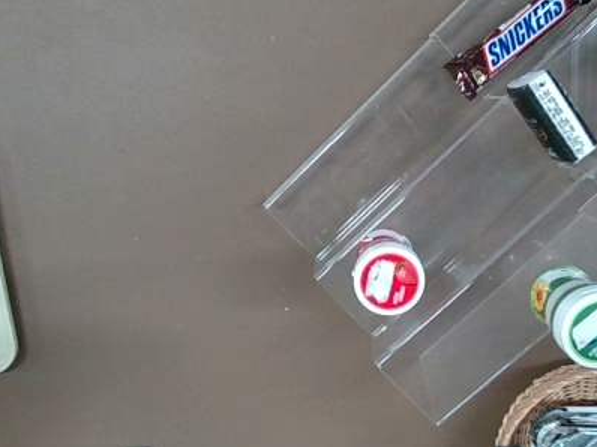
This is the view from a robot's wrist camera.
Depth of the point at (246,65) from the viewer?
A: 1223 mm B: 583 mm C: 844 mm D: 1771 mm
B
Depth of the point at (135,392) from the viewer?
A: 346 mm B: 662 mm
B
Depth of the point at (168,116) from the viewer?
A: 2140 mm B: 599 mm C: 1133 mm D: 4045 mm
B
Depth of the point at (402,402) from the viewer?
A: 302 mm B: 631 mm C: 145 mm D: 69 mm
B
Depth of the point at (528,248) from the viewer?
A: 344 mm B: 859 mm C: 544 mm D: 218 mm
C
Depth of the point at (216,110) from the viewer?
A: 141 mm B: 593 mm C: 289 mm D: 1217 mm
B
